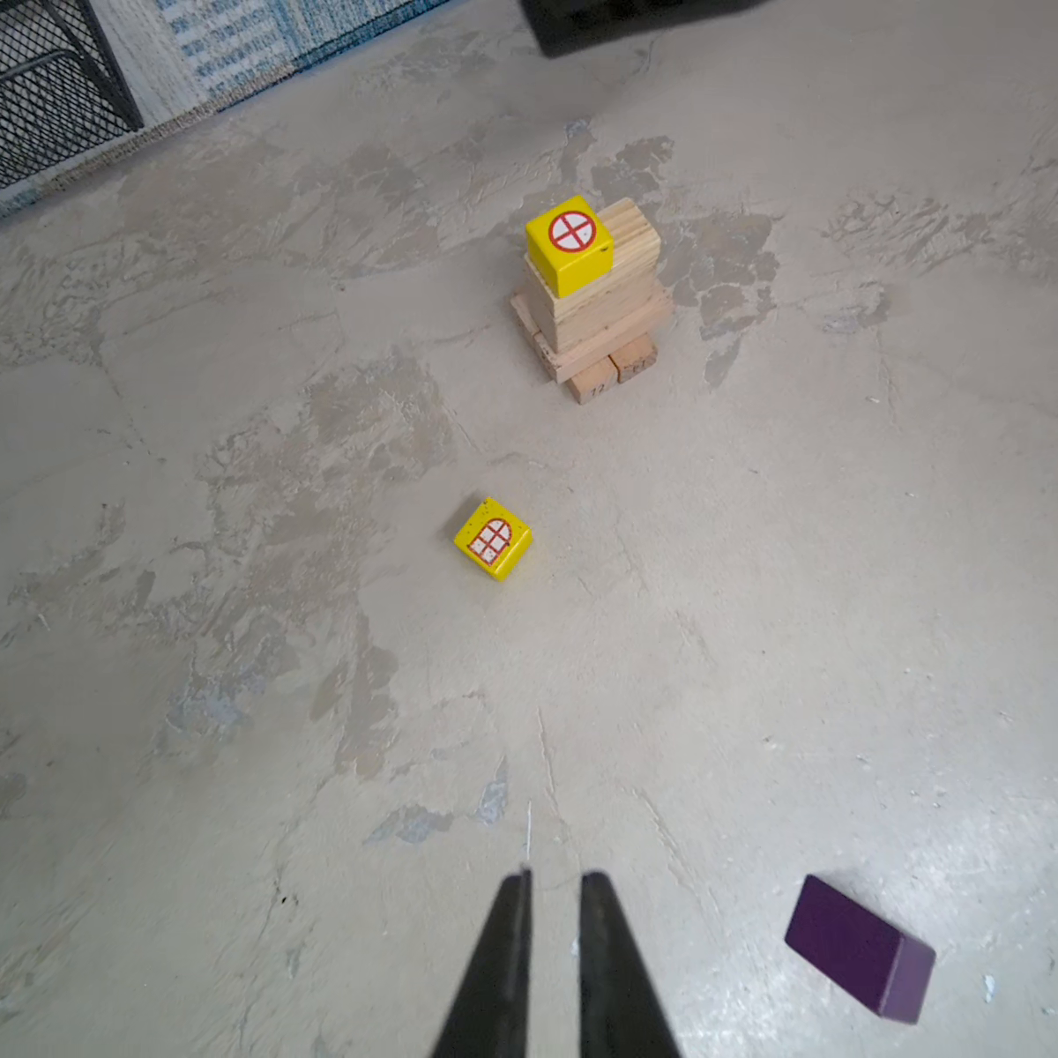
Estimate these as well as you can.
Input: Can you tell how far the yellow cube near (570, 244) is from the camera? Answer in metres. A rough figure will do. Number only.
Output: 0.26
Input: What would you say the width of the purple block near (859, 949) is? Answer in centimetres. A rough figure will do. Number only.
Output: 3
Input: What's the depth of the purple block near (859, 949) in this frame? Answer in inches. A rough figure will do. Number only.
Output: 9
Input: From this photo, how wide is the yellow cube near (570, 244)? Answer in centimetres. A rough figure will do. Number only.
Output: 3
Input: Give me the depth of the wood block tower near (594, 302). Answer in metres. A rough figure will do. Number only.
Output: 0.29
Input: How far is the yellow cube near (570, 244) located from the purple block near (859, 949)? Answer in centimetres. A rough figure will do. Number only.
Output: 30
